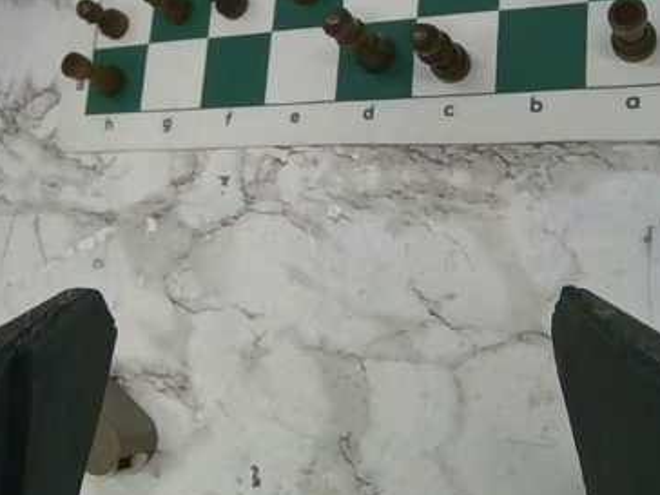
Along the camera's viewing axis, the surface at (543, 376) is 30.7 centimetres out.
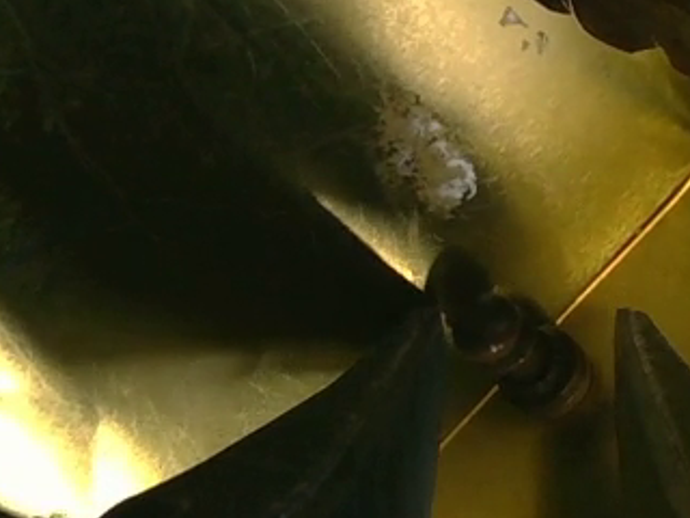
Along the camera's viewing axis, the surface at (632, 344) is 11.6 centimetres out.
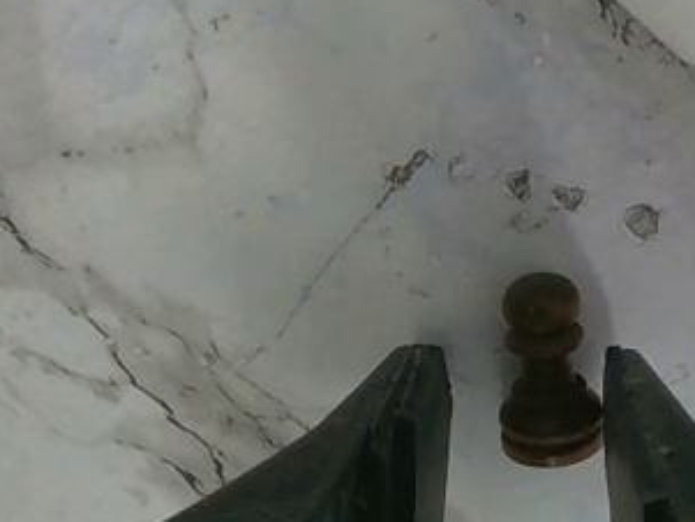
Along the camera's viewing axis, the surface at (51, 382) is 16.1 centimetres out.
